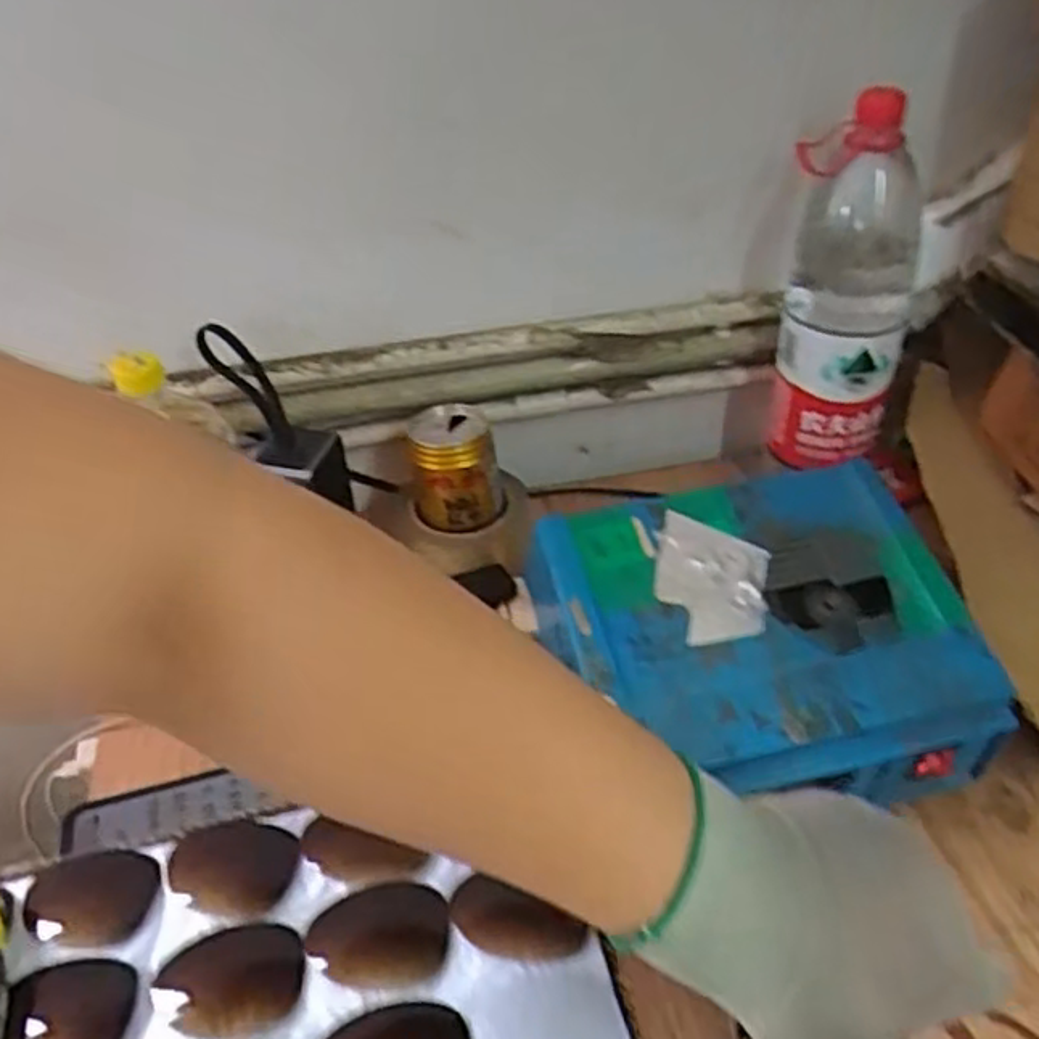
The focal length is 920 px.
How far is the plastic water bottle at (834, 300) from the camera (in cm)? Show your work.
Edge pixels: (870, 86), (834, 464)
Real size ~ 27.8 cm
Size in pixels = sqrt((870 - 834)**2 + (464 - 86)**2) = 380 px
Distance from the camera = focal length * real size / size in pixels = 920 * 27.8 / 380 = 67.3 cm
